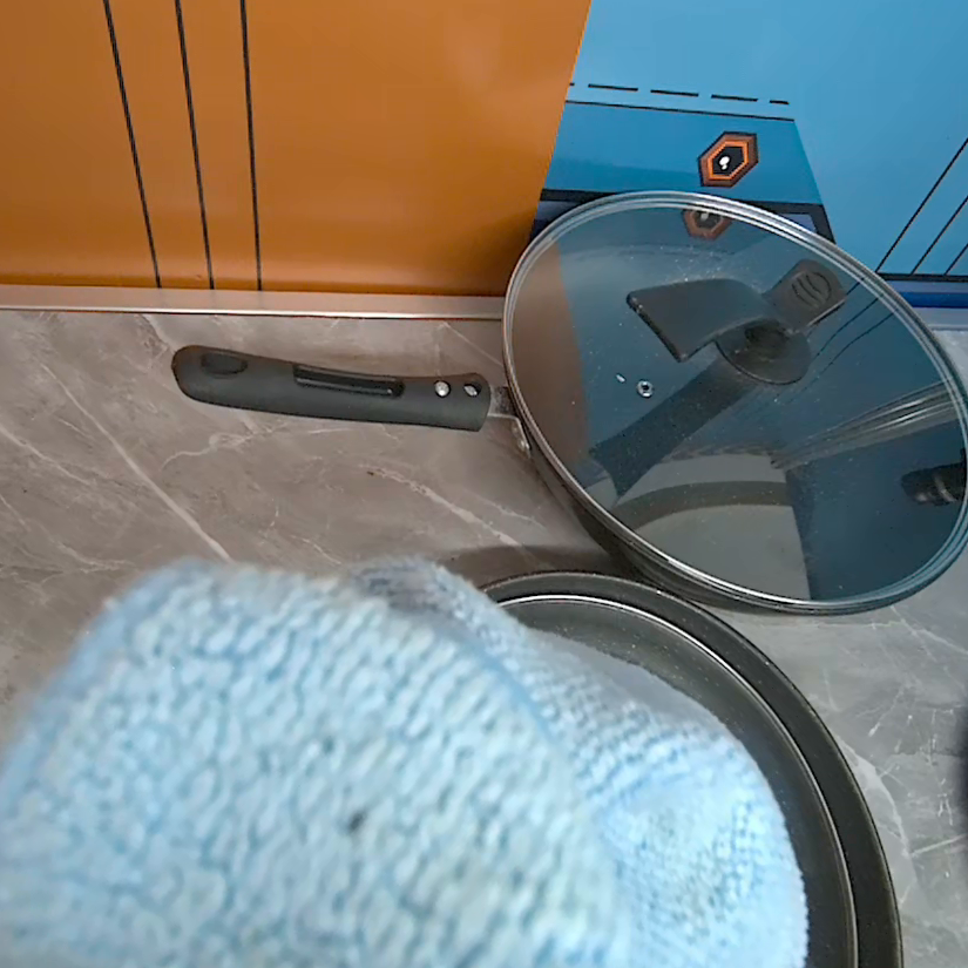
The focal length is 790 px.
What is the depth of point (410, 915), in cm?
6.8
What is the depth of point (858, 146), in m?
0.585
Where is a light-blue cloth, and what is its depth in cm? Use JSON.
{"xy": [347, 812], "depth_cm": 7.0}
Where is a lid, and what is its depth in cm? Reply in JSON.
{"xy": [738, 391], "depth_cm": 47.7}
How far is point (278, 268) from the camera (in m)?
0.592
